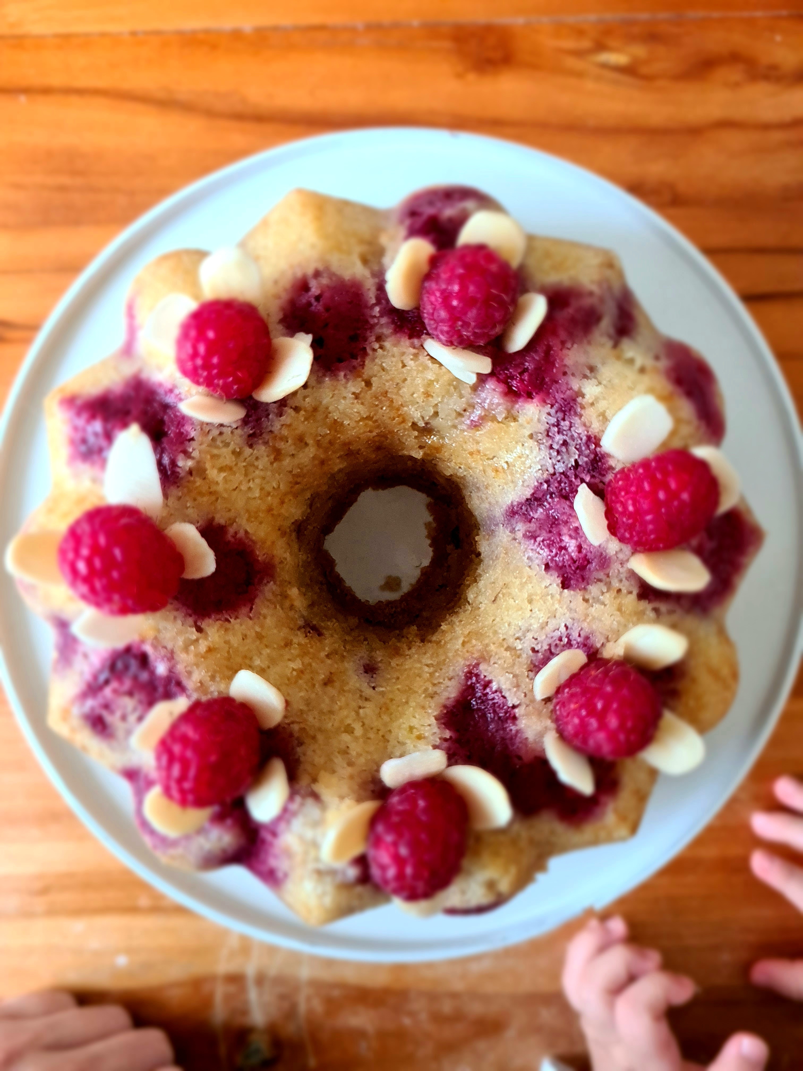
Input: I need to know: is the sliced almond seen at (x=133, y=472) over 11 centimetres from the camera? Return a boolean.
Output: true
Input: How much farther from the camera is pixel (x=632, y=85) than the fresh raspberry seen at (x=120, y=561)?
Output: 9.6 centimetres
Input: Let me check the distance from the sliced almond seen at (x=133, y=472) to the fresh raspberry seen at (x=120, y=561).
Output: 2.1 centimetres
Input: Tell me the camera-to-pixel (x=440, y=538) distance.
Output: 32.6 centimetres
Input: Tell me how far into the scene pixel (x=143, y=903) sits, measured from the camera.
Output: 34.7 centimetres
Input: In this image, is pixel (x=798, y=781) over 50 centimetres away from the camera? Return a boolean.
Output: false
